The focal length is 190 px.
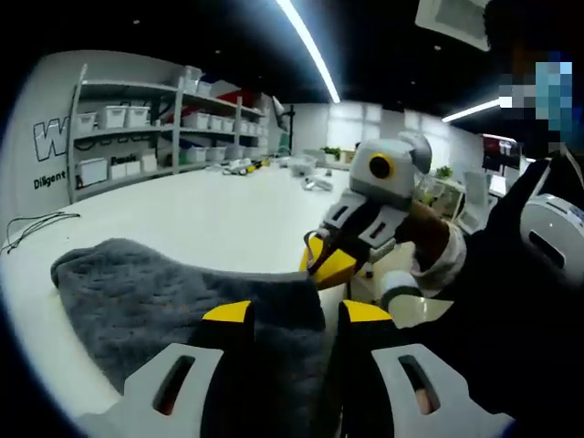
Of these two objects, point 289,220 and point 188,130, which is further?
point 188,130

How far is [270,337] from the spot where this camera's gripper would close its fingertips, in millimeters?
43

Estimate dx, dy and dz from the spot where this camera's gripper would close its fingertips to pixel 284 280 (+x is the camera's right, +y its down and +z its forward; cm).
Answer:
(-0.6, -0.3, 1.9)

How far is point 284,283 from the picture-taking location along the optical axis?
142 millimetres

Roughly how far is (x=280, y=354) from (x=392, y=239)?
0.14m

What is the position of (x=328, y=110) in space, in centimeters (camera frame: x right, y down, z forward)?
(100.2, -330.8, 525.2)

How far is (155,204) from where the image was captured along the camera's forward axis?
19.76 inches

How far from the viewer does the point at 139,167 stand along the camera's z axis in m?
1.84

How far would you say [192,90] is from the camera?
82.57 inches

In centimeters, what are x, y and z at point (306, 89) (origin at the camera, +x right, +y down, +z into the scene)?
(28.9, -347.0, 440.1)

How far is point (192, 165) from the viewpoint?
8.362ft

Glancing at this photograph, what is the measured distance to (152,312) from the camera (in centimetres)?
12.3

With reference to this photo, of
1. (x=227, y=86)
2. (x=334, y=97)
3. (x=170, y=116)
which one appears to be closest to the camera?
(x=170, y=116)

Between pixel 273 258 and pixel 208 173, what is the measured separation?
1.12 m

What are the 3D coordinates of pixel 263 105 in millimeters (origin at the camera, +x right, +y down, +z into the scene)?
(-841, -2955, 4405)

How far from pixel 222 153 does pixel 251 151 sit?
1.14 m

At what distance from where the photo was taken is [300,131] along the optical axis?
224.54 inches

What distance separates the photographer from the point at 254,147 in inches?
174.41

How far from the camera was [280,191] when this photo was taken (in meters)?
0.74

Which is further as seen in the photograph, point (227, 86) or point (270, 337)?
point (227, 86)

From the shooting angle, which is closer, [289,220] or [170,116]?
[289,220]

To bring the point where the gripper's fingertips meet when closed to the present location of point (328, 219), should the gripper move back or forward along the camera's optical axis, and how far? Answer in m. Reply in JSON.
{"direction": "forward", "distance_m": 0.071}

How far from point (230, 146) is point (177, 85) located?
1803 mm

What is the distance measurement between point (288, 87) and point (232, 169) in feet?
14.53

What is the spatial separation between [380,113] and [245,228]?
597.9 cm

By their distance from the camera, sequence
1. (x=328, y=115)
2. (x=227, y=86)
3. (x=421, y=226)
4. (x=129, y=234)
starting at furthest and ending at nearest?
(x=328, y=115) → (x=227, y=86) → (x=129, y=234) → (x=421, y=226)

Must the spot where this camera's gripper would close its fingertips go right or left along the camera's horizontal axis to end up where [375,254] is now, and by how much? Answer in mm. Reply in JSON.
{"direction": "right", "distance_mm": 71}
